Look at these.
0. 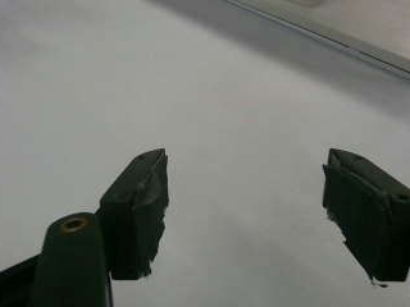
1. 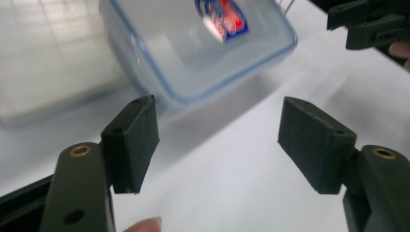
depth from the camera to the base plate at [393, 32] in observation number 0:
8.5 in
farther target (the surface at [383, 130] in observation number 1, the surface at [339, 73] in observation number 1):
the surface at [339, 73] in observation number 1
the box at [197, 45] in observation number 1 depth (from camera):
6.8 in
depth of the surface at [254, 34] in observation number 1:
8.4 in
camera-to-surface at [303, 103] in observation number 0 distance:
8.2 in
